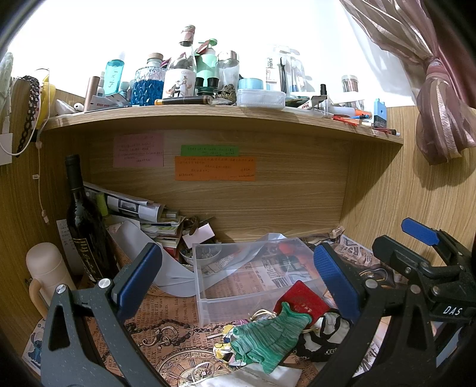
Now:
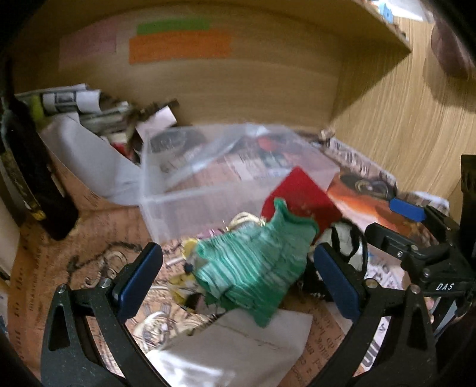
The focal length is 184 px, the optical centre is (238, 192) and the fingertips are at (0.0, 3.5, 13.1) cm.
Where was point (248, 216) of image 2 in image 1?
[265, 311]
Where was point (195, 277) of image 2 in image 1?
[230, 344]
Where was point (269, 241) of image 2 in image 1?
[275, 327]
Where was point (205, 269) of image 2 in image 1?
[237, 340]
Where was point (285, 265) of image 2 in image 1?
[284, 340]
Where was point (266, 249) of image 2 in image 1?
[272, 331]
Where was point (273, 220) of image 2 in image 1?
[280, 315]
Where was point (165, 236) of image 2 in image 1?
[208, 320]
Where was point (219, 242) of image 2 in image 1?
[245, 327]
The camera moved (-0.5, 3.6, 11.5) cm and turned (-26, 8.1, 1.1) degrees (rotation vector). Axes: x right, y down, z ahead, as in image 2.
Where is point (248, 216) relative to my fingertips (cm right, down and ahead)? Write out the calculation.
In image 1: (265, 311)
Lens distortion: too large to triangulate
Estimated depth ≈ 20.1 cm
Right of the camera = (x − centre x) × depth / focal length = (248 − 238) × 20.1 / 184 = 1.1 cm
Down from the camera = (y − centre y) × depth / focal length = (216 − 192) × 20.1 / 184 = 2.6 cm
From the fingertips = (right, down, depth) − fingertips = (1.1, 2.6, 20.1) − (0.0, 3.5, 13.1) = (1.1, -0.9, 7.0) cm
Between the fingers? no
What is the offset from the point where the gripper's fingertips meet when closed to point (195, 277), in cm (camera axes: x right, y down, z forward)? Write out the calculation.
In image 1: (230, 344)
Lens distortion: too large to triangulate
Estimated depth ≈ 11.9 cm
Right of the camera ≈ -3.1 cm
Down from the camera ≈ 6.0 cm
From the fingertips = (right, down, depth) − fingertips = (-3.1, 6.0, 11.9) − (0.0, 3.5, 13.1) = (-3.1, 2.5, -1.2) cm
Between the fingers? no
